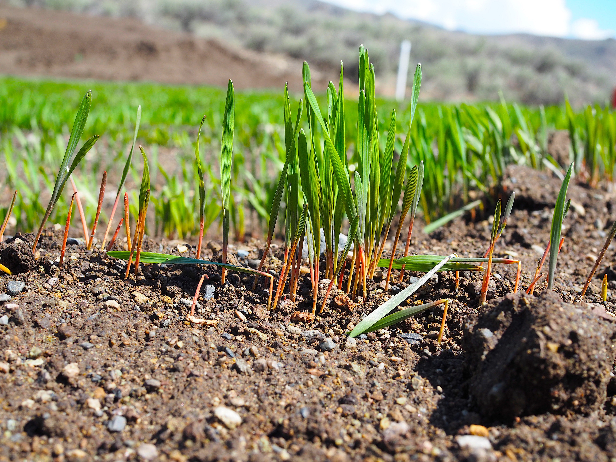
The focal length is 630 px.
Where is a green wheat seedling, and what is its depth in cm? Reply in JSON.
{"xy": [226, 170], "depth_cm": 31.0}
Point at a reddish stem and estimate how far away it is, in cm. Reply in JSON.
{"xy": [98, 207], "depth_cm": 33.8}
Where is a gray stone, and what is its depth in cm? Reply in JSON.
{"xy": [473, 442], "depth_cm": 24.6}
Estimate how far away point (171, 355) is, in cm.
28.8
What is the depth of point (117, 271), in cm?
34.2
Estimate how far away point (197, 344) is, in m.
0.295
